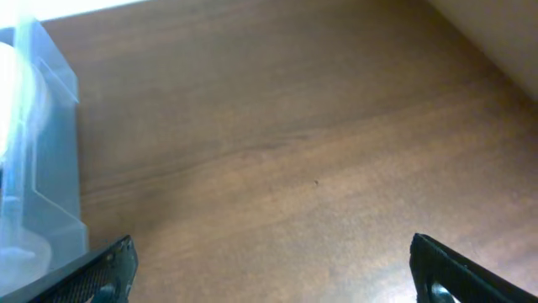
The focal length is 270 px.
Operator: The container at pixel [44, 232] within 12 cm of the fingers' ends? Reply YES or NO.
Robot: NO
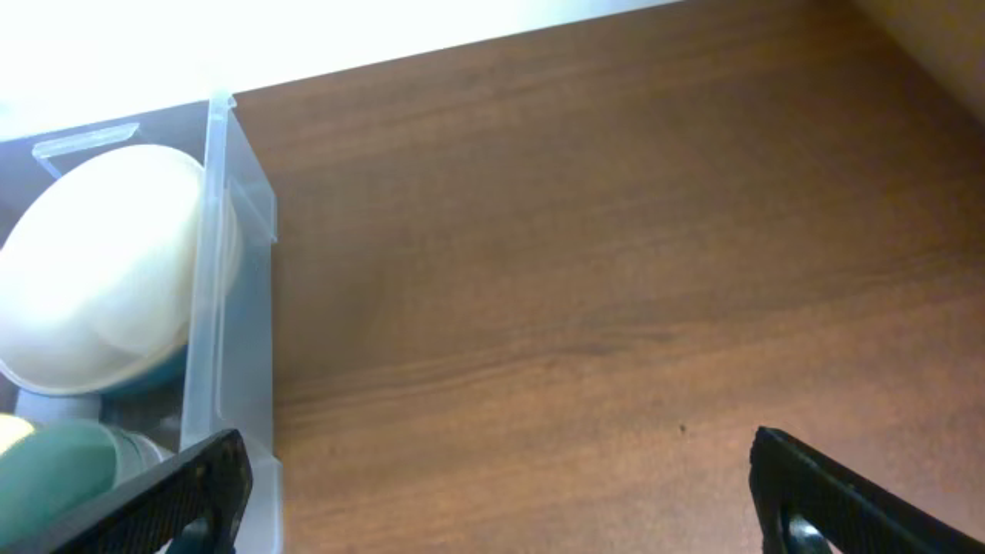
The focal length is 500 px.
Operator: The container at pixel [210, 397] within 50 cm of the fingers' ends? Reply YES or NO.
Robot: YES
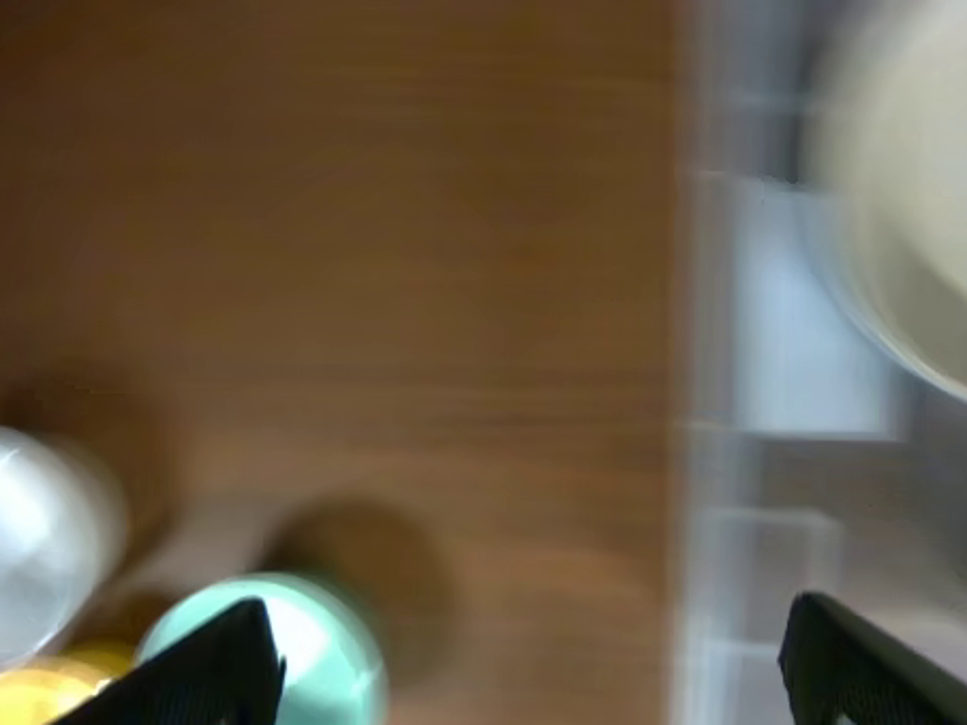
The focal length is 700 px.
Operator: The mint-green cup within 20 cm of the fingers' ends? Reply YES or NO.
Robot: NO
